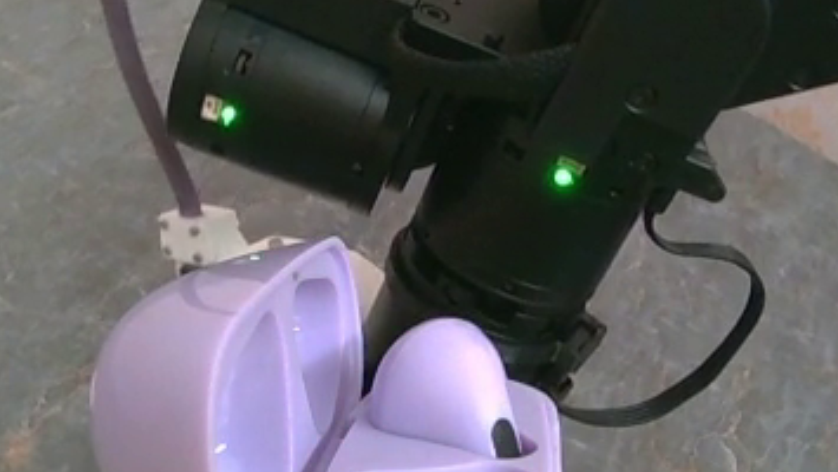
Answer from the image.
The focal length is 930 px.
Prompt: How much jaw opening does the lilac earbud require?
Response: 12 mm

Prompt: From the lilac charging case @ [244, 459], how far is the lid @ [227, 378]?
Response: 9 mm

